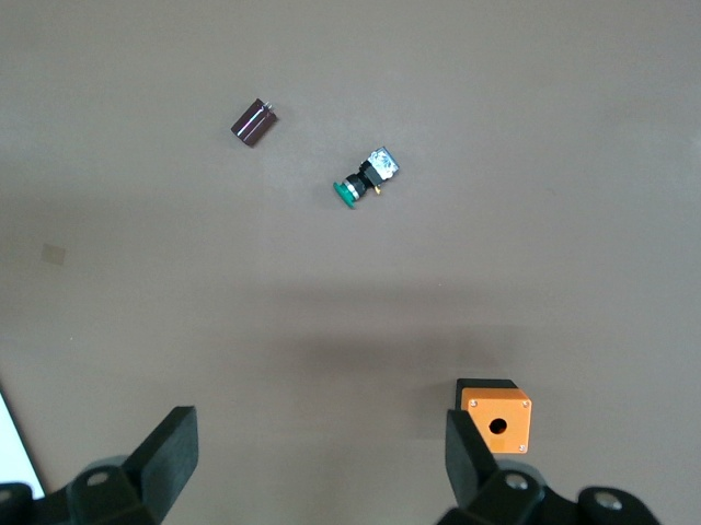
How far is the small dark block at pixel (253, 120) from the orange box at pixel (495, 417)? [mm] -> I get 468 millimetres.
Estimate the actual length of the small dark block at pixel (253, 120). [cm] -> About 5.4 centimetres, I think.
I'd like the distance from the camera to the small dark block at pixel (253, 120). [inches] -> About 20.0 inches from the camera.
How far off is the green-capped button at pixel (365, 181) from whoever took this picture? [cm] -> That's 52.1 centimetres.
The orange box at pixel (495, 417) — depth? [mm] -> It's 522 millimetres away.
